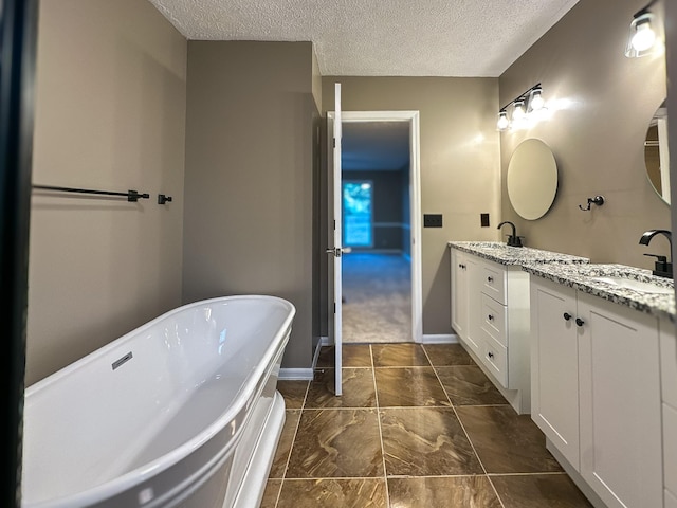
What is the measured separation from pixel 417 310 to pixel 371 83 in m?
2.08

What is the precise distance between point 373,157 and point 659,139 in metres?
5.94

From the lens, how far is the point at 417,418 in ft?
5.76

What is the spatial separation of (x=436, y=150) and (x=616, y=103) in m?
1.34

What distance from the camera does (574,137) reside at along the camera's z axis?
1903 millimetres

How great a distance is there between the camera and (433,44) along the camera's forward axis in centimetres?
231

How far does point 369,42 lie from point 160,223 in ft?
6.35

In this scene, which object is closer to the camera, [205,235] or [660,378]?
[660,378]

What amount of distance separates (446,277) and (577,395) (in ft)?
5.50

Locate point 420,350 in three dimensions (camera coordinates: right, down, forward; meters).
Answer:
(0.70, 0.83, 2.67)

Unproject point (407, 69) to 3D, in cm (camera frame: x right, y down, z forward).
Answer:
(59, -158, 267)

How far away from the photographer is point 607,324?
103cm

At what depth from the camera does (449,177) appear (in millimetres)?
2814

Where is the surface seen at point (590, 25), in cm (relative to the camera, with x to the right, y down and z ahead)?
(142, -128, 175)

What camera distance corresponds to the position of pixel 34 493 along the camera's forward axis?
2.97ft

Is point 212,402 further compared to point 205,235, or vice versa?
point 205,235

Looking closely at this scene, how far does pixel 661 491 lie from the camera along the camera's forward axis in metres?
0.85

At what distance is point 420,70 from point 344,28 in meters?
0.90

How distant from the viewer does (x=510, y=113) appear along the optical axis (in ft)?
8.40

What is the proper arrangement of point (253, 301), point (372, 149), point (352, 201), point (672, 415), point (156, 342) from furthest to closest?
point (352, 201) > point (372, 149) > point (253, 301) > point (156, 342) > point (672, 415)

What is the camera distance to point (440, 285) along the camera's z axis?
282 cm

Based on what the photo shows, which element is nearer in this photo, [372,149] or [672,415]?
[672,415]

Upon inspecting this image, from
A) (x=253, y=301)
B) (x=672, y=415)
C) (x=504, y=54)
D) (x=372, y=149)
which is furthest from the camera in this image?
(x=372, y=149)
